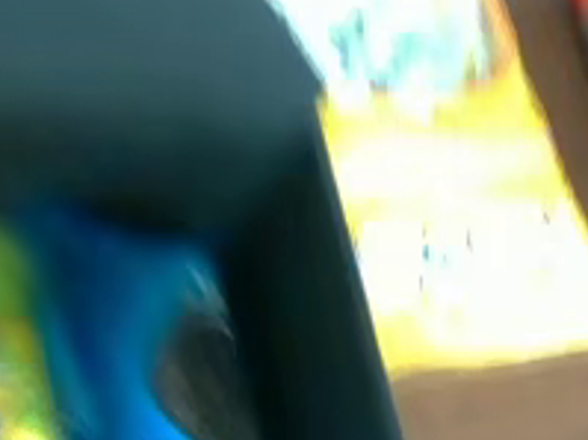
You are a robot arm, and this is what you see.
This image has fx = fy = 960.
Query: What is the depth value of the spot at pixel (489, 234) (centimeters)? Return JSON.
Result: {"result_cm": 27.8}
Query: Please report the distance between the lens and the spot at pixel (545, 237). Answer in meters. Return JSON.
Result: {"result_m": 0.287}
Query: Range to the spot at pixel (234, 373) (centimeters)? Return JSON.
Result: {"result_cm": 21.7}
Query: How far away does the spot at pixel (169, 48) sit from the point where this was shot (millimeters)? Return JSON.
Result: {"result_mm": 201}
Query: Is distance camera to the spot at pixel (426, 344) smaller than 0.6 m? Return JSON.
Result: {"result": true}
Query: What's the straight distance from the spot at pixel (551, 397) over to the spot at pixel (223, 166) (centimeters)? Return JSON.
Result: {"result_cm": 13.8}
